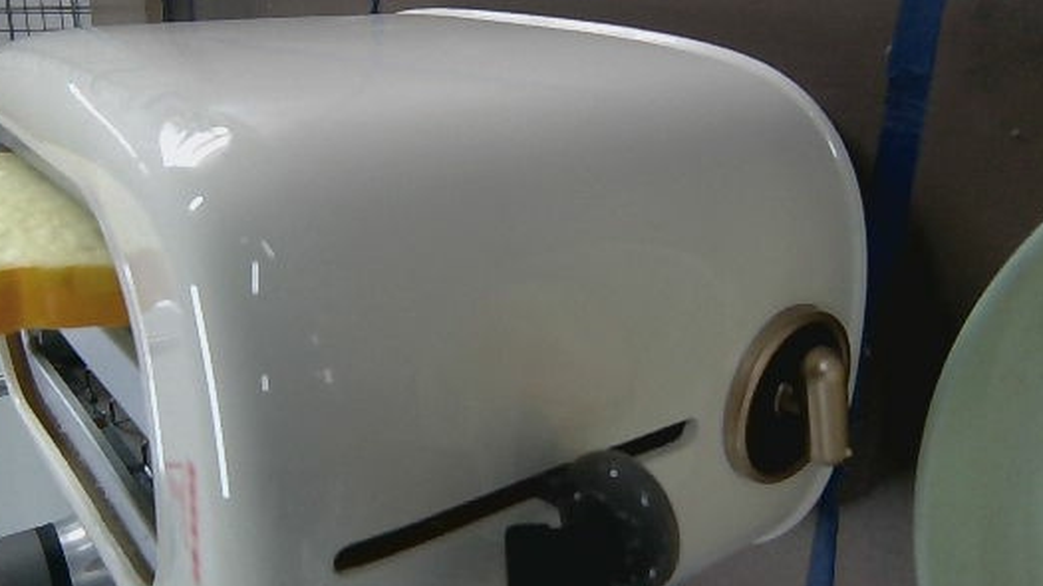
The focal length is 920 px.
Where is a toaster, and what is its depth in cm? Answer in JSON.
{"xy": [442, 253], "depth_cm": 15.5}
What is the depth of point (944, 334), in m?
0.212
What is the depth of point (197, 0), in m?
0.579
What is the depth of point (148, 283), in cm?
15.1
